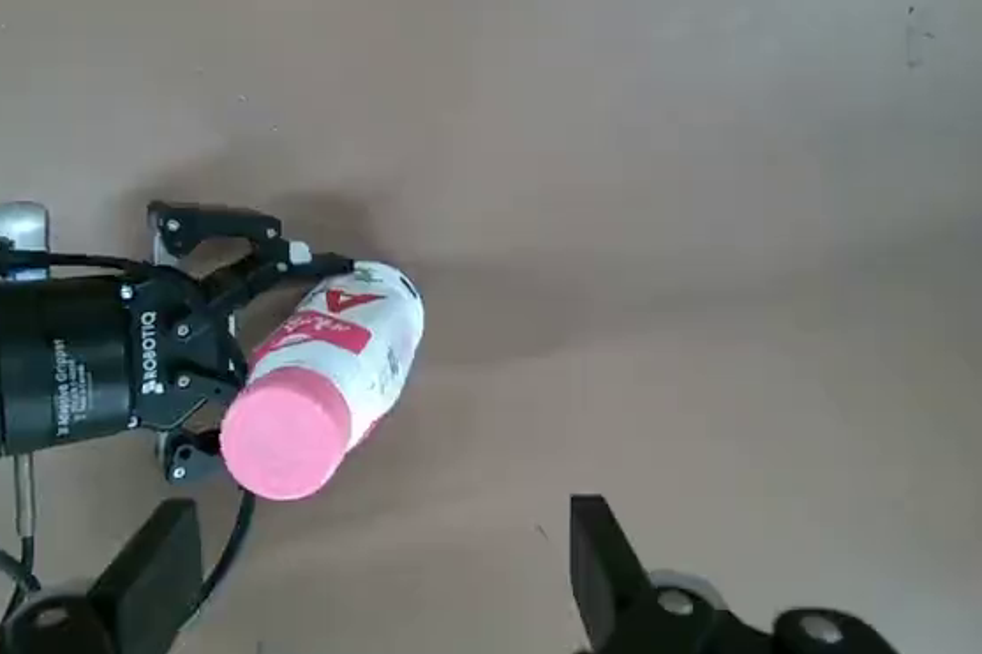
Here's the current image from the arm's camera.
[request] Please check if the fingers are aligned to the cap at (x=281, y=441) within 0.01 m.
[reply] No.
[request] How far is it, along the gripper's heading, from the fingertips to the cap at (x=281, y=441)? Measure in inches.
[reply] About 2 in.
